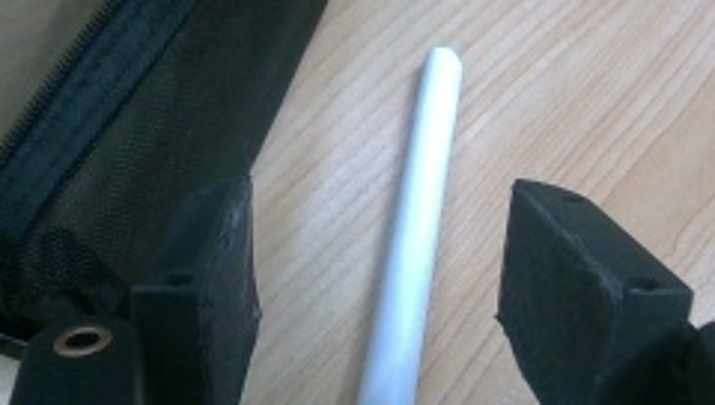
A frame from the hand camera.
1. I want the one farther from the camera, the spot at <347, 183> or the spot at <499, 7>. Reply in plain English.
I think the spot at <499, 7>.
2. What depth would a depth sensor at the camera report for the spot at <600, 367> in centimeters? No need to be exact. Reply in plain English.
About 8cm.
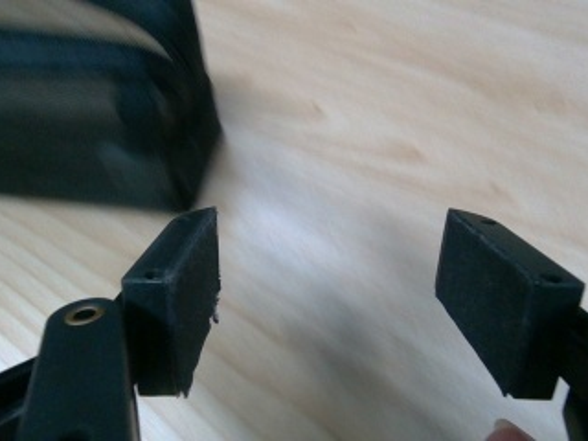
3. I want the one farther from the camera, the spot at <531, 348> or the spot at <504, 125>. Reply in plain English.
I think the spot at <504, 125>.
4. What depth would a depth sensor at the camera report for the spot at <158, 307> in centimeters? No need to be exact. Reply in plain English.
About 7cm.
